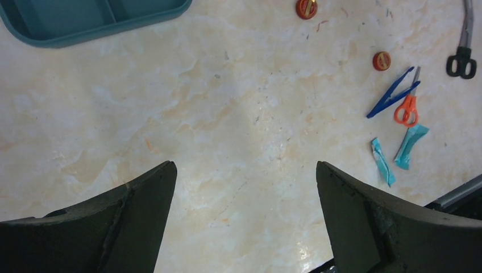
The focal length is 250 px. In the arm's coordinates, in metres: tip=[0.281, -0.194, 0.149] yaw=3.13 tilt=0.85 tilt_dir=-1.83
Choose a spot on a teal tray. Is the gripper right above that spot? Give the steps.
Teal tray: at (57, 24)
Going straight down, the gripper lands at: (211, 146)
Error right in the image ≈ -0.145 m
Error up in the image ≈ 0.118 m
Image right, in the arm's axes = (cos(yaw), sin(yaw)) = (cos(3.13), sin(3.13)) = (-1.000, 0.012)
Image up, in the arm's axes = (-sin(yaw), cos(yaw)) = (-0.012, -1.000)
Move = error right × image right + error up × image up = -0.145 × (-1.000, 0.012) + 0.118 × (-0.012, -1.000) = (0.144, -0.120) m
Goal = tip + move = (0.281, -0.194) + (0.144, -0.120) = (0.425, -0.314) m
Distance to move = √(0.144² + (-0.120)²) = 0.187 m
Lined up (within 0.02 m)? 0.187 ≥ 0.02, so no
